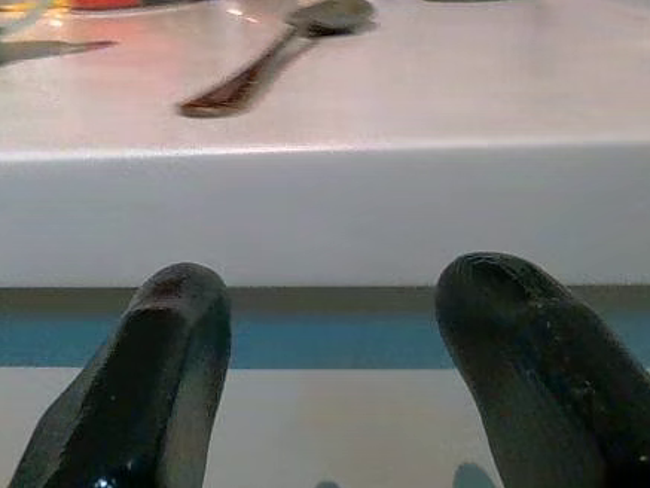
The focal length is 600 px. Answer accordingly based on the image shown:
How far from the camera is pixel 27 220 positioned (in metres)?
0.131

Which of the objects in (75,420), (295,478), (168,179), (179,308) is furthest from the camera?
(295,478)

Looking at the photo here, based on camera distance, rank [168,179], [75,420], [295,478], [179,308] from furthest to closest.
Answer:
1. [295,478]
2. [168,179]
3. [179,308]
4. [75,420]

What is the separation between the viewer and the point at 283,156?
0.124 m

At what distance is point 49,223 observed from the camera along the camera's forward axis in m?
0.131

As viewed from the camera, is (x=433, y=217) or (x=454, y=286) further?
(x=433, y=217)

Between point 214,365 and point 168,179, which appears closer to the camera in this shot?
point 214,365

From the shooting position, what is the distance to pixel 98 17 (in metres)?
0.413

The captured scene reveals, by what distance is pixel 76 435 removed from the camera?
0.061 metres

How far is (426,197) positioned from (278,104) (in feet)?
0.168

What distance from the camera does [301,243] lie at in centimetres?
13.1

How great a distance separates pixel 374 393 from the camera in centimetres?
16.4

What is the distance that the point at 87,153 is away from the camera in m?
0.125

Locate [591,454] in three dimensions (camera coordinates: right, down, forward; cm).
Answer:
(2.7, 2.2, 6.3)

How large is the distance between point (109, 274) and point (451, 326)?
7.9 centimetres

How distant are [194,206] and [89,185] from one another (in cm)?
2.3

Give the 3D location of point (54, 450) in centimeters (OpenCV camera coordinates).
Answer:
(-2.8, 2.1, 6.0)

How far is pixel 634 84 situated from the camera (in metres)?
0.157

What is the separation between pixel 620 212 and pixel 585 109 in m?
0.027

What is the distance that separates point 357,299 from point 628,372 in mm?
85

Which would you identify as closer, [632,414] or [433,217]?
[632,414]

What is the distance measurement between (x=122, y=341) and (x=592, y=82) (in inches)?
5.49

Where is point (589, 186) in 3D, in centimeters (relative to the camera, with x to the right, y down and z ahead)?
(5.3, -1.1, 12.3)
